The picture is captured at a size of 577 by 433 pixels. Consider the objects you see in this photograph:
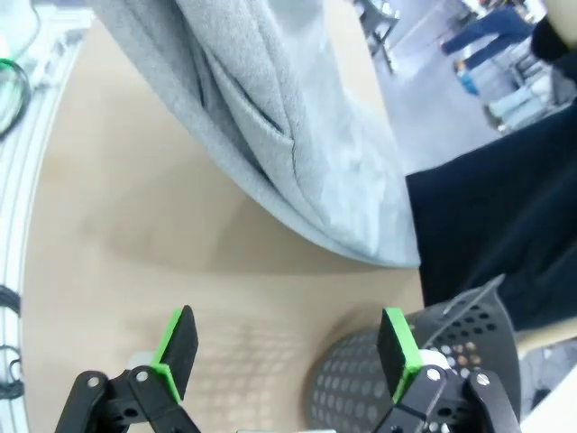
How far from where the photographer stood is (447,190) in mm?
501

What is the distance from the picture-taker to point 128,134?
391mm

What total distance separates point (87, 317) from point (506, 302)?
575 millimetres

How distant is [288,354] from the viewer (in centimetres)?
39.3

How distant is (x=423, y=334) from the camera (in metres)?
0.249

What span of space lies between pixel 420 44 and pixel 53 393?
3440 millimetres

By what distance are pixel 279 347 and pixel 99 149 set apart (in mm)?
345

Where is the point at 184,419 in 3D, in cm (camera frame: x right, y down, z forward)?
(-2.8, 5.3, 7.5)

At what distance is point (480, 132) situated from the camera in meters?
2.605

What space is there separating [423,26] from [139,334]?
12.346ft

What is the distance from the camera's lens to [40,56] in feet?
1.541

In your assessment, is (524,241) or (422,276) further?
(422,276)

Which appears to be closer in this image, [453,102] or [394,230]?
[394,230]

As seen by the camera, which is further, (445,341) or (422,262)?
(422,262)

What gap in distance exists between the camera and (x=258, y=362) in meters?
0.375

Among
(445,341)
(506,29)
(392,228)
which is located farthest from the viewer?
(506,29)

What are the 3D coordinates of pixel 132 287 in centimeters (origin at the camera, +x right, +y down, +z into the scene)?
(-18.0, 7.1, 34.2)

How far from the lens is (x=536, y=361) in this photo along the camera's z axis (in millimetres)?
1938

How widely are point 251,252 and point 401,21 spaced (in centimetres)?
327.3

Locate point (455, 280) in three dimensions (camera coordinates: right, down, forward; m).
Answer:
(0.270, 0.089, 0.477)

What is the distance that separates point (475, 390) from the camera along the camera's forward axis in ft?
0.249

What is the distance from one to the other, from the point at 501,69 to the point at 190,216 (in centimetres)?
522.4

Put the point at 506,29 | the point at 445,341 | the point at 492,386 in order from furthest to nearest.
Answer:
the point at 506,29, the point at 445,341, the point at 492,386
